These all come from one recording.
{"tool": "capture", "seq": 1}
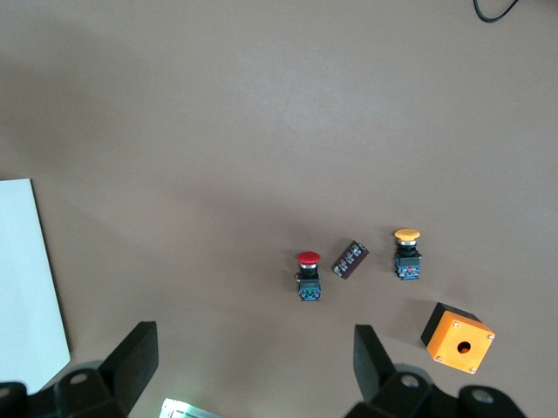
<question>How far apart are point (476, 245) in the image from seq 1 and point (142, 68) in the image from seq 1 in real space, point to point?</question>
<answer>62.2 centimeters</answer>
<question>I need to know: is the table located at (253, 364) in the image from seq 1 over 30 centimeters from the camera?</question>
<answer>Yep</answer>
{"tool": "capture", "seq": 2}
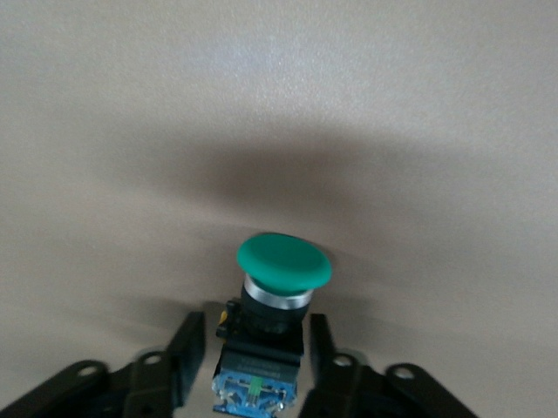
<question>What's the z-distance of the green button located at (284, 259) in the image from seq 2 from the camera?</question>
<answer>14.0 centimeters</answer>
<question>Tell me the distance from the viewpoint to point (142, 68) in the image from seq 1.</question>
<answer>53.9 centimeters</answer>
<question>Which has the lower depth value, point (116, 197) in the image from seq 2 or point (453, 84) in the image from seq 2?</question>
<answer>Point (453, 84) in the image from seq 2</answer>
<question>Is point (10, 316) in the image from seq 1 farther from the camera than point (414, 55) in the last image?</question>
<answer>Yep</answer>
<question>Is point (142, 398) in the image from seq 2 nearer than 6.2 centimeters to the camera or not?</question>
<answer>Nope</answer>
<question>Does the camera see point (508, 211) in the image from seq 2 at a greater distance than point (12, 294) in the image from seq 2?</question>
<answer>Nope</answer>
